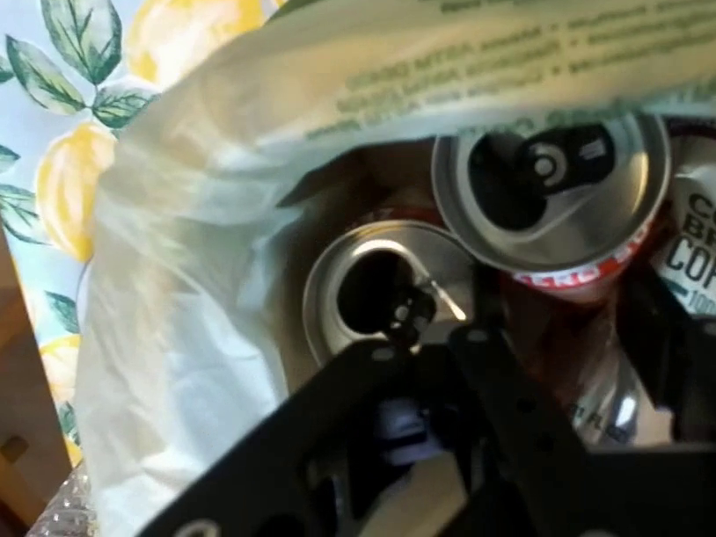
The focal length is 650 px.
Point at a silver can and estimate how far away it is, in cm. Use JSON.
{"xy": [551, 195], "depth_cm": 13.6}
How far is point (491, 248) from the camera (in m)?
0.138
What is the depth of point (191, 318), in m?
0.116
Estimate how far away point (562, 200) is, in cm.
13.6
